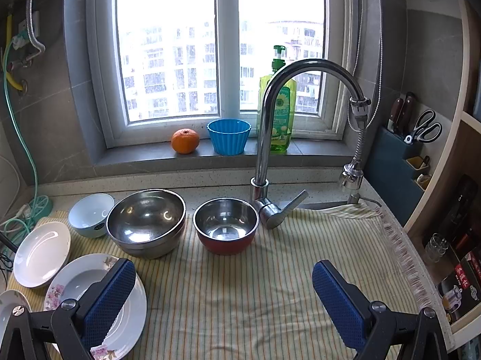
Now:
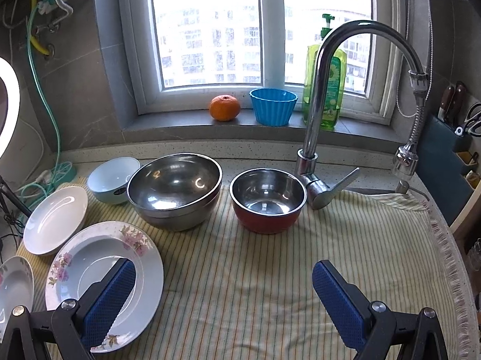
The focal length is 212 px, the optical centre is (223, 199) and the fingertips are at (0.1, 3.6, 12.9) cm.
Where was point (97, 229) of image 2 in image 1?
[83, 261]
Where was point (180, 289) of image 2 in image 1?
[161, 306]
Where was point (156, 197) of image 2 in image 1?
[131, 230]
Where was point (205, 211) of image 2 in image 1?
[174, 240]
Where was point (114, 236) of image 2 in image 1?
[99, 267]
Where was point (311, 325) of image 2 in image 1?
[274, 326]
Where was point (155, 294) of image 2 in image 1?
[141, 312]
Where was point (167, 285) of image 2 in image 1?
[149, 305]
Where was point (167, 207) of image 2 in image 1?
[142, 239]
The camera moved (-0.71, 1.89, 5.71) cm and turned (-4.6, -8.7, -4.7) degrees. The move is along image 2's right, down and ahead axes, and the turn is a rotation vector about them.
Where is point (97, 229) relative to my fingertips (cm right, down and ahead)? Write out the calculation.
Same point in image 1: (83, 261)
Lens distortion: too large to triangulate
Depth by eye ≈ 29.4 cm
Right of the camera ≈ -20.1 cm
Down from the camera ≈ 4.8 cm
From the fingertips = (right, down, depth) - fingertips = (-20.1, 4.8, 29.4) - (0.1, 3.6, 12.9) = (-20.2, 1.2, 16.5) cm
Between the fingers? no
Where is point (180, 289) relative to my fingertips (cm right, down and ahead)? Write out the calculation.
Same point in image 1: (161, 306)
Lens distortion: too large to triangulate
Depth by eye ≈ 25.2 cm
Right of the camera ≈ -5.5 cm
Down from the camera ≈ 11.6 cm
From the fingertips = (right, down, depth) - fingertips = (-5.5, 11.6, 25.2) - (0.1, 3.6, 12.9) = (-5.6, 8.0, 12.3) cm
Between the fingers? no
